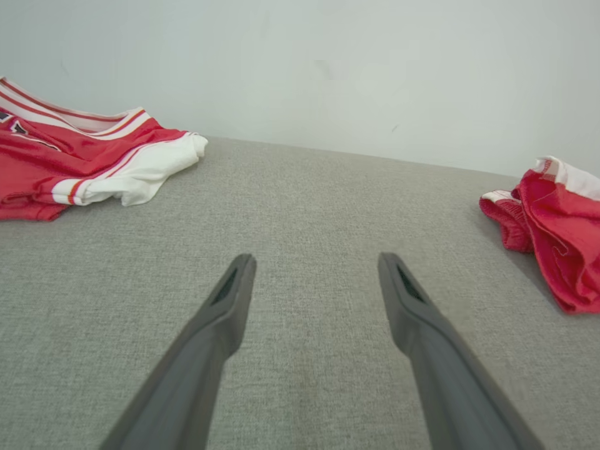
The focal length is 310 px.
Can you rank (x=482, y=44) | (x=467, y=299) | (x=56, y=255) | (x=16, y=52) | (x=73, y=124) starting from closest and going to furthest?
(x=56, y=255) → (x=467, y=299) → (x=73, y=124) → (x=16, y=52) → (x=482, y=44)

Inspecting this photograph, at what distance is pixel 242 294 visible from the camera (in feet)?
0.281

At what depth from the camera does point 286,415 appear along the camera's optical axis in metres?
0.145

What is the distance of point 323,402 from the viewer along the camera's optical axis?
151 mm

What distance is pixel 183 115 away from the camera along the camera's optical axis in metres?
0.561

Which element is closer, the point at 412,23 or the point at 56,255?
the point at 56,255

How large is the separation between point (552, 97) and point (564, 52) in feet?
0.289

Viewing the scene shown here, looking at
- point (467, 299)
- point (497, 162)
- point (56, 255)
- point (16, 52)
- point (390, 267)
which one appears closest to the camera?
point (390, 267)

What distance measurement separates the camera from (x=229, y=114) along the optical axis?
56.5 centimetres

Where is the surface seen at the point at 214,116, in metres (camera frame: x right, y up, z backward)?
(-0.157, 0.199, -0.565)

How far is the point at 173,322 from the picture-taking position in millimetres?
170

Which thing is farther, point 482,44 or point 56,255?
point 482,44

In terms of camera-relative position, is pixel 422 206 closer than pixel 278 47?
Yes

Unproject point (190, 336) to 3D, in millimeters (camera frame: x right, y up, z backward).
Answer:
(-24, -25, -70)

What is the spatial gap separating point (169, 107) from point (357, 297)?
510mm

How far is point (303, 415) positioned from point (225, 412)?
1.40 inches

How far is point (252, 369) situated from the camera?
6.20 inches

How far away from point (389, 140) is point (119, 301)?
1.913ft

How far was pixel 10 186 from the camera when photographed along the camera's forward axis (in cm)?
19.6

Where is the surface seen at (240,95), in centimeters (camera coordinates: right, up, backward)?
(-10.6, 23.1, -54.8)

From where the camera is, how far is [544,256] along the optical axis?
239mm

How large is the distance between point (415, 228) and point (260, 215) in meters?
0.138

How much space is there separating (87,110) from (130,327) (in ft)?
1.763
